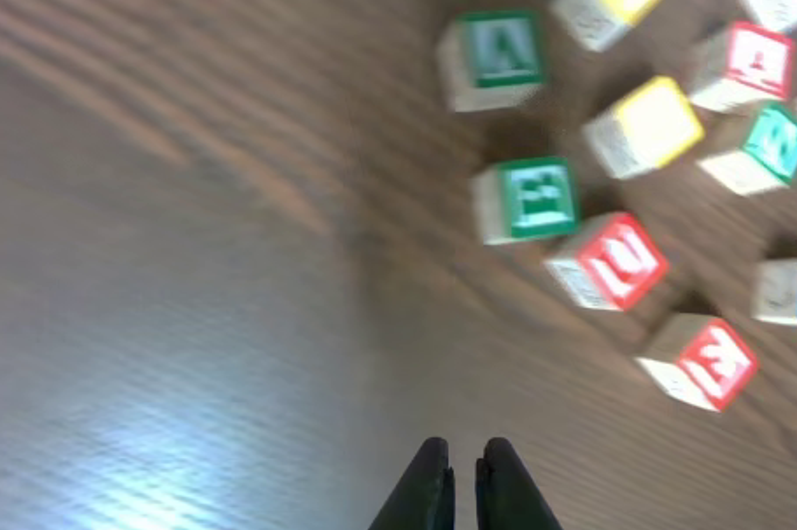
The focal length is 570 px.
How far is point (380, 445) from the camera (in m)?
0.236
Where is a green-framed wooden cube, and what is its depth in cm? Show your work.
Pixel: (493, 56)
Endpoints: (485, 12), (497, 108)
Span in the image = sqrt((497 - 485)^2 + (108 - 12)^2) = 97 px
Actual span: about 3.8 cm
Depth = focal length * actual span / span in the image = 570 * 3.8 / 97 = 22.3 cm
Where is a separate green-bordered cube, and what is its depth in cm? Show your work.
Pixel: (522, 191)
Endpoints: (475, 207), (574, 192)
Span in the image = sqrt((574 - 475)^2 + (207 - 192)^2) = 100 px
Actual span: about 4.2 cm
Depth = focal length * actual span / span in the image = 570 * 4.2 / 100 = 23.9 cm
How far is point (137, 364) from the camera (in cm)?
21.3
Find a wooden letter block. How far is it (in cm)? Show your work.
Pixel: (608, 266)
Endpoints: (572, 299), (643, 231)
Span in the image = sqrt((643 - 572)^2 + (299 - 231)^2) = 98 px
Actual span: about 4.3 cm
Depth = focal length * actual span / span in the image = 570 * 4.3 / 98 = 25.0 cm
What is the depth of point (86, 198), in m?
0.210
